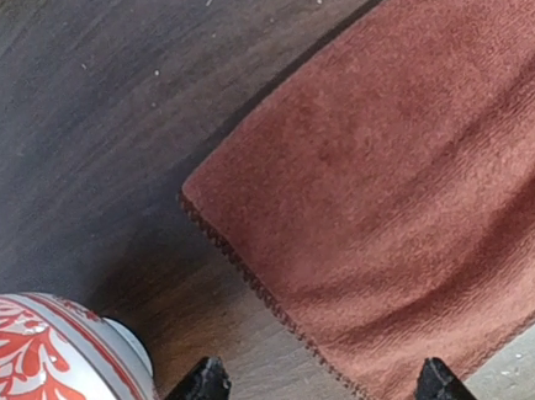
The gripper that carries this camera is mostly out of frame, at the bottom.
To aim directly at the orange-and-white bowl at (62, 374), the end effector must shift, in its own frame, down.
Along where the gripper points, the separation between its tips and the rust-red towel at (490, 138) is 7.5cm.
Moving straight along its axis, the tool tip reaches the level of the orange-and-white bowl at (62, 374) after 5.3cm.
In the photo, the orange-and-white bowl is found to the left of the gripper.
